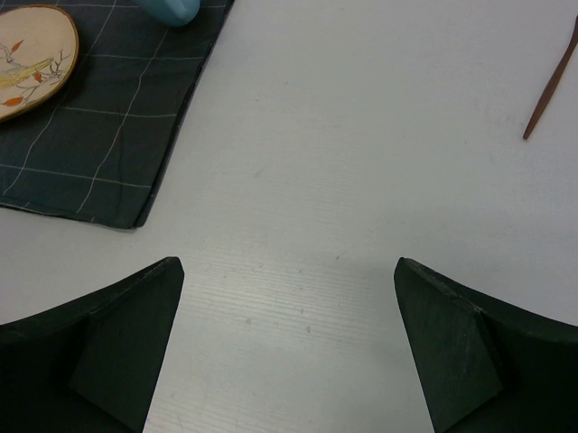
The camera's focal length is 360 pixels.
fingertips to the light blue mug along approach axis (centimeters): 37.5
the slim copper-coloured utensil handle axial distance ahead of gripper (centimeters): 23.9
